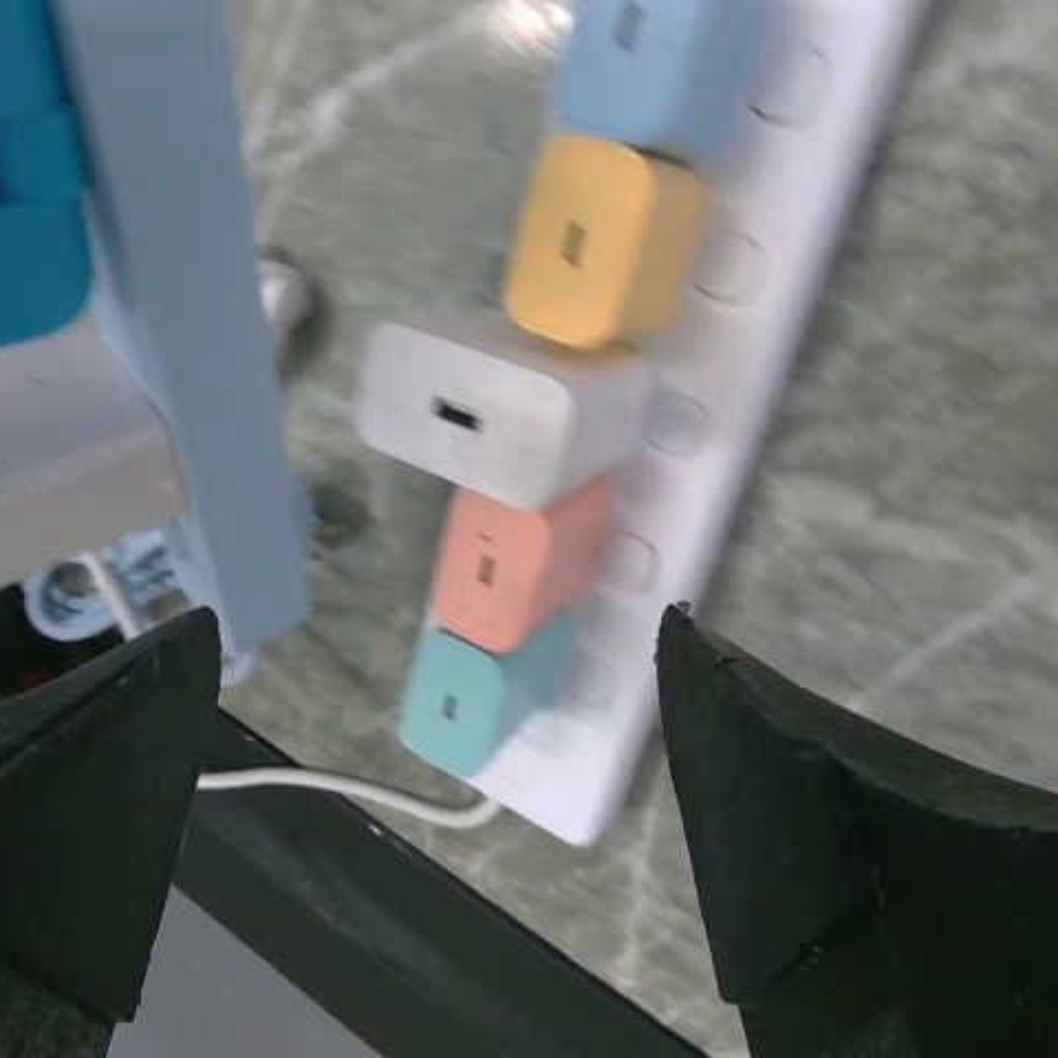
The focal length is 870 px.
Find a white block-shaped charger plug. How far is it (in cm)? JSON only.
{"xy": [470, 397], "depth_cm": 19.5}
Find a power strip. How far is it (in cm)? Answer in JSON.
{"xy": [823, 104], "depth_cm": 19.3}
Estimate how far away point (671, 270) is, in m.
0.205
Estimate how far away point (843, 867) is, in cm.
7.5
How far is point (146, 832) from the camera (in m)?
0.118
